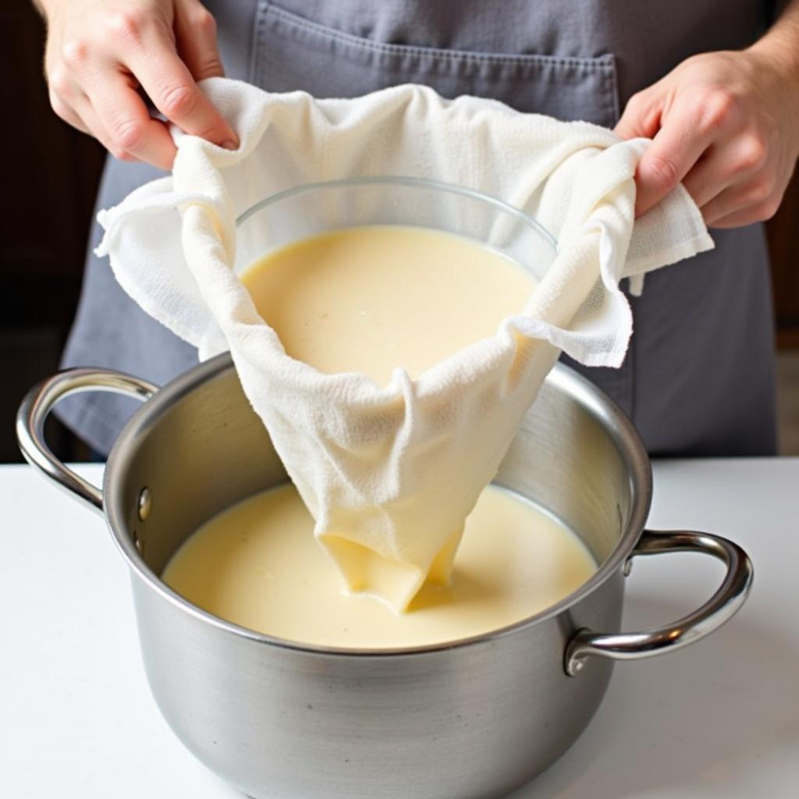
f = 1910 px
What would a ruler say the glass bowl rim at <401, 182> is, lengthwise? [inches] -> approximately 5.8 inches
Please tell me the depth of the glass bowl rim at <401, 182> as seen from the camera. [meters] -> approximately 0.925 meters
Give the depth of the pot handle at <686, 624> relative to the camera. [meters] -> approximately 0.814 meters
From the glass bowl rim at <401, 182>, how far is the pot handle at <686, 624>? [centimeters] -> approximately 25.9 centimeters
